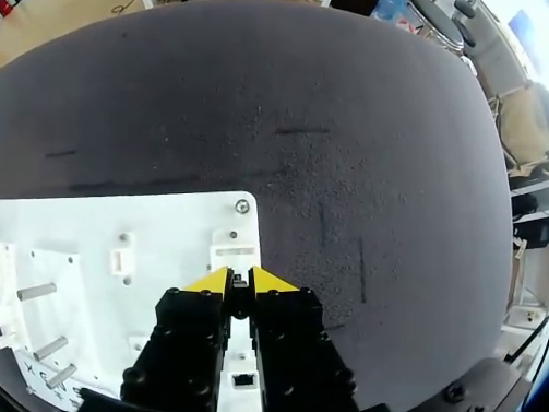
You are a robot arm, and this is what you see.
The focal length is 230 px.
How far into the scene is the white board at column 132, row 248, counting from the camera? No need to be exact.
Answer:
It's about 14cm away.
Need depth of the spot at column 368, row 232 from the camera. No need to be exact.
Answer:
Somewhere near 18cm.
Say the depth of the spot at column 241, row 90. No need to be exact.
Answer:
It's roughly 17cm from the lens.
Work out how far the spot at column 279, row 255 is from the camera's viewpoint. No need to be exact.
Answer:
16cm, roughly.
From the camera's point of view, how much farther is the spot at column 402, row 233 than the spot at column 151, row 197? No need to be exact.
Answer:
Roughly 4cm farther from the camera.
